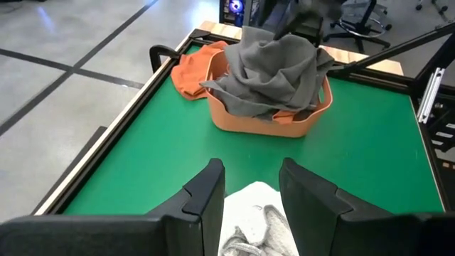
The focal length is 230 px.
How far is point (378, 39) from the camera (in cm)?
269.8
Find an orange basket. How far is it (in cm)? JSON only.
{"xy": [229, 123], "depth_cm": 55.3}
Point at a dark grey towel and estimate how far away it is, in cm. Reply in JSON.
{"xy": [272, 82], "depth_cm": 45.6}
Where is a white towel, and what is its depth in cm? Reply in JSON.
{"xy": [257, 235], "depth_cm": 29.5}
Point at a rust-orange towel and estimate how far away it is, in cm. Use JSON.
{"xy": [188, 72], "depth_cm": 69.3}
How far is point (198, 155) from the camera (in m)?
0.531
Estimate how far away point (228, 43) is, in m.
0.865
